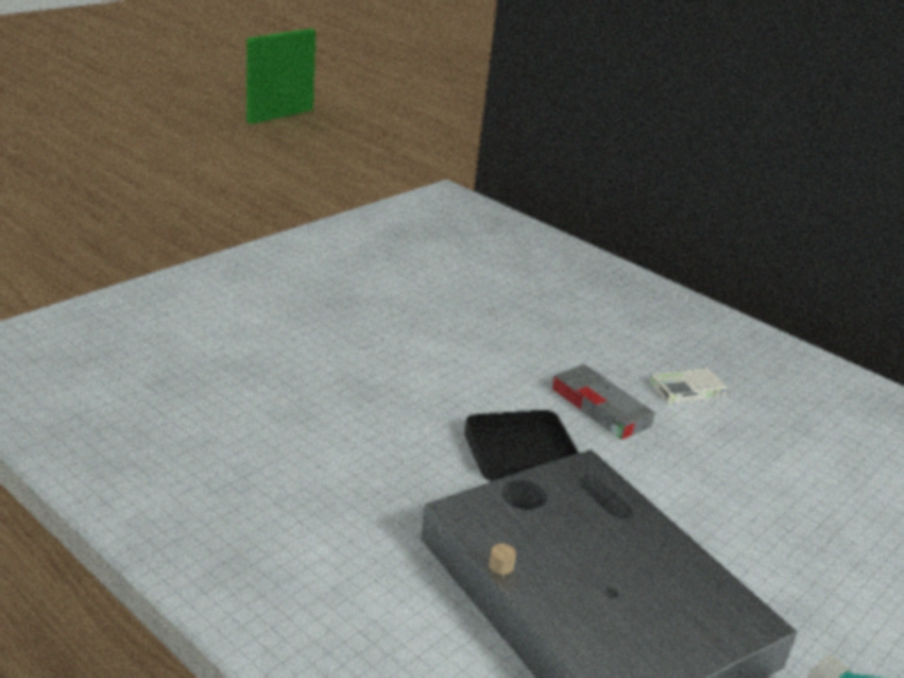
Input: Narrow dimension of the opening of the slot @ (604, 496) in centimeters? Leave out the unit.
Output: 1.8
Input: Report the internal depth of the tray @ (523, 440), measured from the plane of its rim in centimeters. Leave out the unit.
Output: 1.2
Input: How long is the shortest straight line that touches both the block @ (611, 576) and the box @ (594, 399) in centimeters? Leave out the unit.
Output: 6.8
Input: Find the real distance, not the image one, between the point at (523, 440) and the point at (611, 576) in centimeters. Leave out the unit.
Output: 18.5
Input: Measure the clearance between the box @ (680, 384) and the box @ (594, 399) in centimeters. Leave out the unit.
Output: 3.8
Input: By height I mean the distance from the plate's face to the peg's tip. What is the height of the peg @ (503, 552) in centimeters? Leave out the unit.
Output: 1.1
